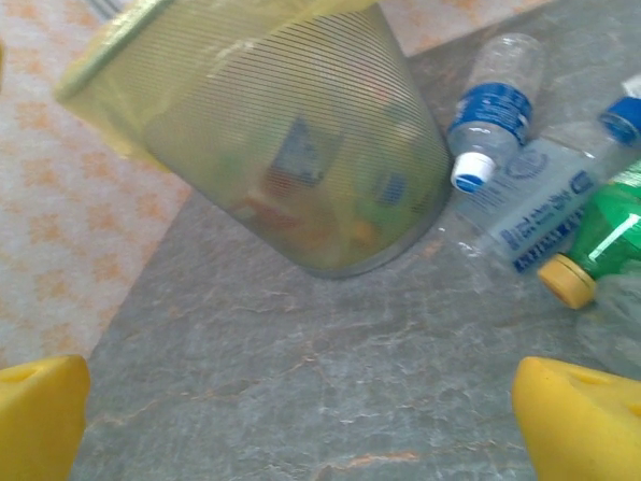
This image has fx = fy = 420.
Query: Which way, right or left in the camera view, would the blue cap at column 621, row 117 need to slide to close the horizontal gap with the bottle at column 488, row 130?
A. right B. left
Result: B
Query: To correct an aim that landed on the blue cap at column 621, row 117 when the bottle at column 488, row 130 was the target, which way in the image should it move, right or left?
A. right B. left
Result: B
